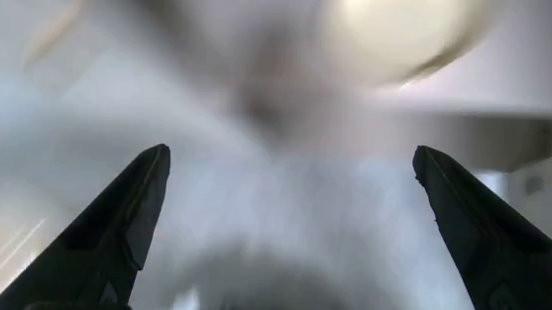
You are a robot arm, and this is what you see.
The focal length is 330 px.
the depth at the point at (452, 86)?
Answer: 0.316 metres from the camera.
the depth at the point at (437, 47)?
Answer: 0.329 metres from the camera.
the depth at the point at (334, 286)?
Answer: 0.673 metres from the camera.
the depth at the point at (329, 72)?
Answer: 0.359 metres from the camera.
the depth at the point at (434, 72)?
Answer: 0.325 metres from the camera.
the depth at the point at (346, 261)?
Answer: 0.677 metres from the camera.
